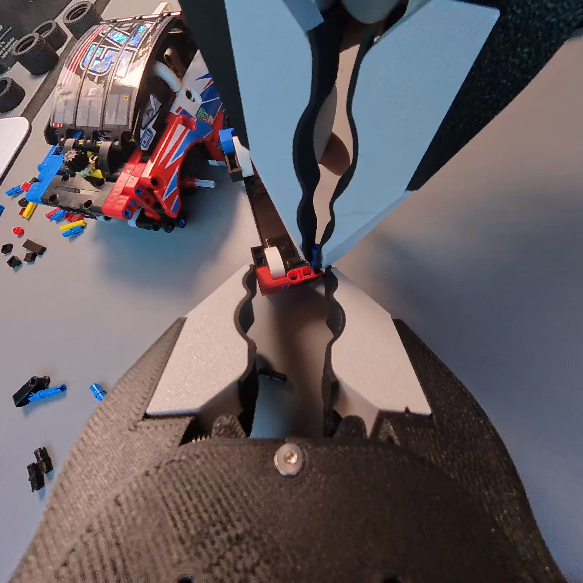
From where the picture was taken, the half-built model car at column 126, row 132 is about 14.9cm away.
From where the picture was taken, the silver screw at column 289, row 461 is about 5.3cm away.
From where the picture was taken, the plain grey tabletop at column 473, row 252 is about 14.2cm away.
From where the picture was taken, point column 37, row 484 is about 14.7cm away.
